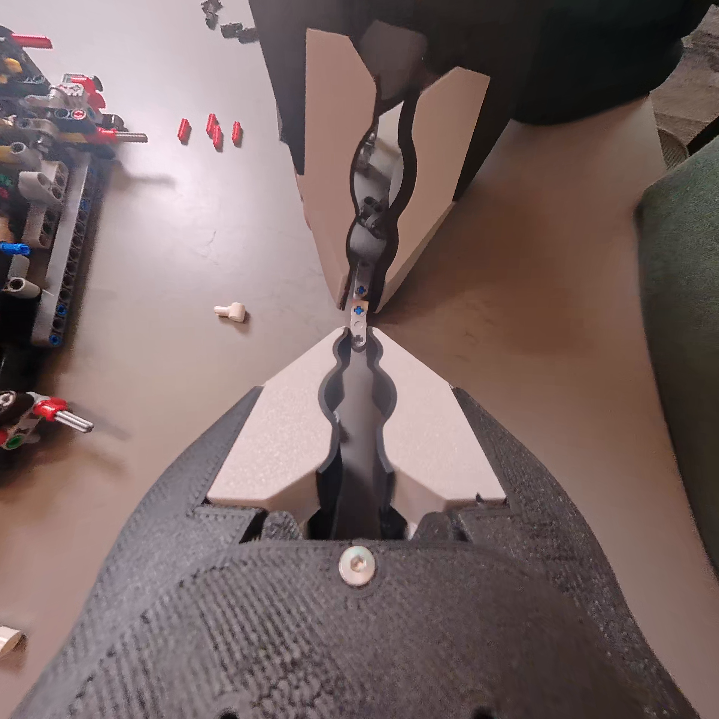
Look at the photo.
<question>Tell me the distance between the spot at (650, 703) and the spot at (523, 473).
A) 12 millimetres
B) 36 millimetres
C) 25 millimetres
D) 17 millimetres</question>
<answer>B)</answer>
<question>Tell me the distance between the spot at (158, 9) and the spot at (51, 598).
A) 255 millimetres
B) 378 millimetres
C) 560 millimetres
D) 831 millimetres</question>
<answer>B)</answer>
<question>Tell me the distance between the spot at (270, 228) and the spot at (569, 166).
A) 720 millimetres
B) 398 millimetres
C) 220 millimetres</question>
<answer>C)</answer>
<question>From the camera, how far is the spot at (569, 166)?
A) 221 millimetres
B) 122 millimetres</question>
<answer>A)</answer>
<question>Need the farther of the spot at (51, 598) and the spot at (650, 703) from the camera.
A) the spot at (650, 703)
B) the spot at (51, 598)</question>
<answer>B)</answer>
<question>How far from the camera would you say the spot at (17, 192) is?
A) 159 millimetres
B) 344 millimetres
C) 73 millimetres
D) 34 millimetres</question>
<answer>A)</answer>
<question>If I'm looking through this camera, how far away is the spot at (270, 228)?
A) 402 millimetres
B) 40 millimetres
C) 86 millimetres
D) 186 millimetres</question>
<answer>D)</answer>
